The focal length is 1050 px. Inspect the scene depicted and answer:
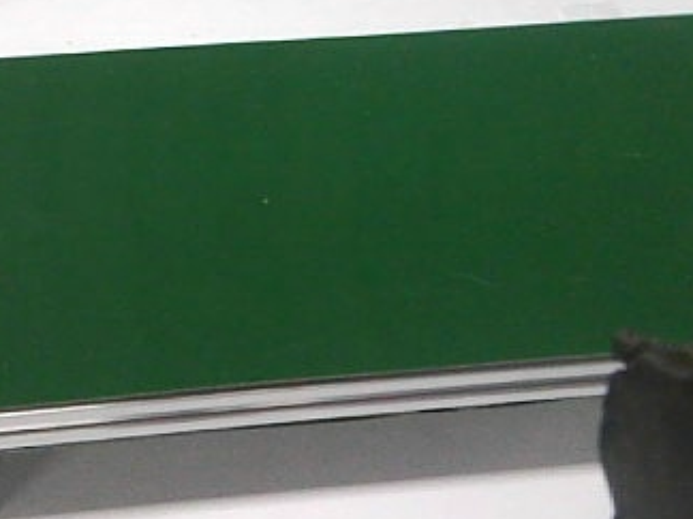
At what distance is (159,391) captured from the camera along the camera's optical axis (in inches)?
11.86

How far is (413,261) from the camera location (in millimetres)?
336

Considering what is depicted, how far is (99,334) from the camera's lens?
312mm

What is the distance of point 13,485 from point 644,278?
0.216 metres

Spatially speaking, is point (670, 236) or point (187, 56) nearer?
point (670, 236)

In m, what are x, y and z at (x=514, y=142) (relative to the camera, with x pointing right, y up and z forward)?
(0.059, 0.042, 0.373)

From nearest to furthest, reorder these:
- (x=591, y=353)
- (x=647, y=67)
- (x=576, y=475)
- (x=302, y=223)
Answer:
(x=591, y=353)
(x=302, y=223)
(x=576, y=475)
(x=647, y=67)

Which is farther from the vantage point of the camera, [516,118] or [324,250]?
[516,118]

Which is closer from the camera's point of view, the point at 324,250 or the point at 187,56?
the point at 324,250

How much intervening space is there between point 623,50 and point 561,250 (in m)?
0.107

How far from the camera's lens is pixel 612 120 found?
38.3 cm

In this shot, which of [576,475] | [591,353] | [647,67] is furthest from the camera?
[647,67]

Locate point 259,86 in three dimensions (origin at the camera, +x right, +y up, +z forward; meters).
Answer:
(-0.032, 0.064, 0.381)

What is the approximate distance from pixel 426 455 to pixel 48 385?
5.45 inches

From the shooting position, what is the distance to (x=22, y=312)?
314mm

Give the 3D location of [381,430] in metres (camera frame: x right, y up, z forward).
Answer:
(0.012, -0.060, 0.378)

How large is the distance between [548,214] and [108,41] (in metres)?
0.239

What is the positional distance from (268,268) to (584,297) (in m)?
0.098

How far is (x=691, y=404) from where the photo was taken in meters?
0.098

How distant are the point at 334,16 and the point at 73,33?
12.7cm

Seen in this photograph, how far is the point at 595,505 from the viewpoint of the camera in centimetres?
36.7

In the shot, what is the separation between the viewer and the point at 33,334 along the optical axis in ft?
1.016

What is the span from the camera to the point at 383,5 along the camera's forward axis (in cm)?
51.6
